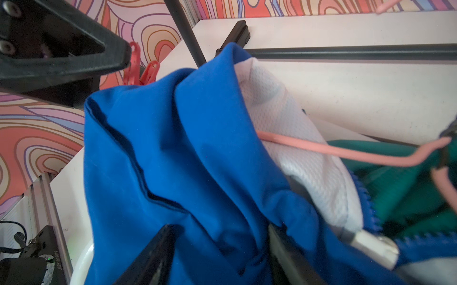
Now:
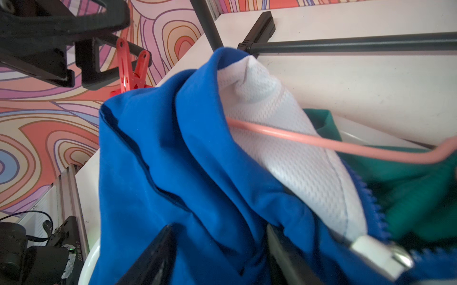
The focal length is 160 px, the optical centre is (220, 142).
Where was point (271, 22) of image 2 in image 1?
[246, 30]
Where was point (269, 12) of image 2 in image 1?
[244, 21]
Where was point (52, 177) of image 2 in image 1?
[22, 186]
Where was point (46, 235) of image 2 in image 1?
[18, 246]
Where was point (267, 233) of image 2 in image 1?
moved
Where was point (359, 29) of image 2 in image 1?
[320, 39]
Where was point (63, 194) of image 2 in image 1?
[36, 204]
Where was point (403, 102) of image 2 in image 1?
[353, 102]
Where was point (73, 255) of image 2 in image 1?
[52, 264]
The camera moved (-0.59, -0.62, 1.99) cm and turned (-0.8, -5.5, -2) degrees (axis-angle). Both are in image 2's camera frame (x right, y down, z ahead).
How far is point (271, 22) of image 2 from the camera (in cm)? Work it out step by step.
Match in image 1: (246, 30)
Lens distortion: small, but non-square pixels can throw off triangulation
Depth by eye ≈ 39.3 cm
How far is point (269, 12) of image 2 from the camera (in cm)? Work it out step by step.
Match in image 1: (244, 21)
Lens distortion: small, but non-square pixels can throw off triangulation
Depth by eye ≈ 38.9 cm
